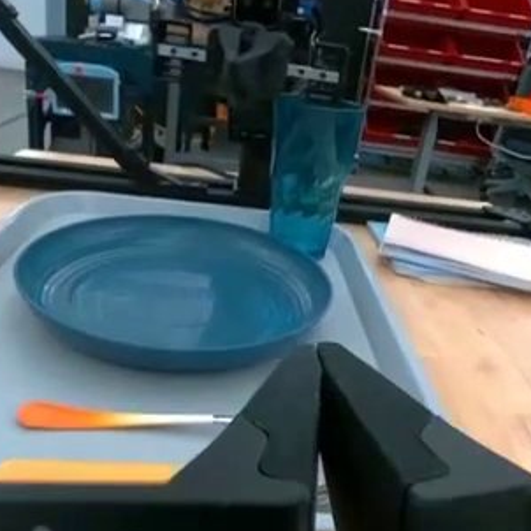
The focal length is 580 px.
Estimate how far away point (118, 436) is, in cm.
32.3
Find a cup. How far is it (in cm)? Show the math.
Position in the image: (319, 123)
Edges: (271, 169), (345, 182)
Apparent span = sqrt((345 - 271)^2 + (182 - 169)^2) = 75 px
Real span ≈ 7.3 cm
Distance = focal length * real span / apparent span = 580 * 7.3 / 75 = 56.5 cm
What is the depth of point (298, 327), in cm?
43.2
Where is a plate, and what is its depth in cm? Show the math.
Position in the image: (174, 294)
Edges: (21, 294), (331, 294)
Apparent span = 331 - 21 = 310 px
Real span ≈ 23.0 cm
Distance = focal length * real span / apparent span = 580 * 23.0 / 310 = 43.0 cm
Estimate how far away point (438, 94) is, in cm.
328.1
